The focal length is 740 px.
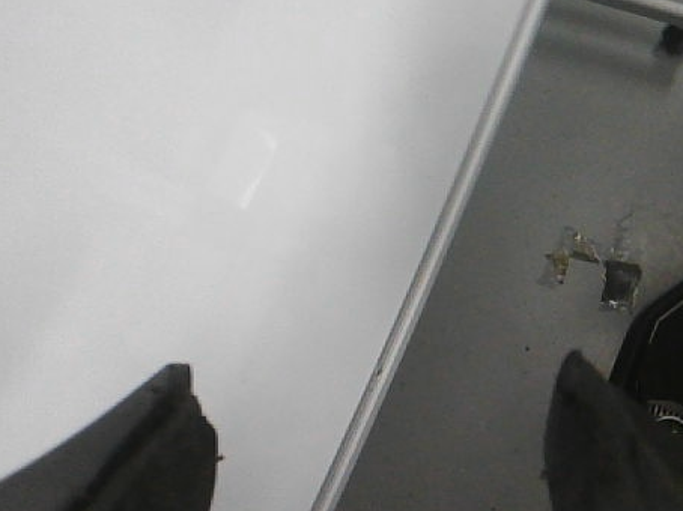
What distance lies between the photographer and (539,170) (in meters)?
1.140

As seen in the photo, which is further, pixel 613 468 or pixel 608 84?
pixel 608 84

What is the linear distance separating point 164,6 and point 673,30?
1061 millimetres

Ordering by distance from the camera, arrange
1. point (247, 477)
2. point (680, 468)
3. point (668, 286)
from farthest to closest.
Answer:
point (668, 286) > point (247, 477) > point (680, 468)

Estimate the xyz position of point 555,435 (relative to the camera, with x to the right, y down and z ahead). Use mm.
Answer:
(34, 29, 117)

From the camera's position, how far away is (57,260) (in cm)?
29.6

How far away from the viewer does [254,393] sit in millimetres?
376

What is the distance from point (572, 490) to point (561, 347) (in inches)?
40.11

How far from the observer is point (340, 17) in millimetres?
363

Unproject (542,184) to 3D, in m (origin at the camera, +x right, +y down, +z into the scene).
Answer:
(0.313, -0.112, 1.135)

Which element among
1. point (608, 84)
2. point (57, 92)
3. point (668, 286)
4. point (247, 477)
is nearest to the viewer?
point (57, 92)

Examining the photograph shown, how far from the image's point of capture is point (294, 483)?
408 millimetres

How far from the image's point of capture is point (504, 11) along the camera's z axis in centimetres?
44.1

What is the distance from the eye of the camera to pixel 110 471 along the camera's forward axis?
86mm

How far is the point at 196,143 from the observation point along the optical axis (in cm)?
32.6

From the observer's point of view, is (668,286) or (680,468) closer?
(680,468)

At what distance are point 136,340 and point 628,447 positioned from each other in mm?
266

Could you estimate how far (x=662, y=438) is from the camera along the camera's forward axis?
0.294 ft

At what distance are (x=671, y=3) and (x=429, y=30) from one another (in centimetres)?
82.7

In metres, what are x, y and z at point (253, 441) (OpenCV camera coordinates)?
(-0.045, 0.095, 0.383)

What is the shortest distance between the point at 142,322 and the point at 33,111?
0.321 feet

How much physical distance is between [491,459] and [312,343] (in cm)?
75.4
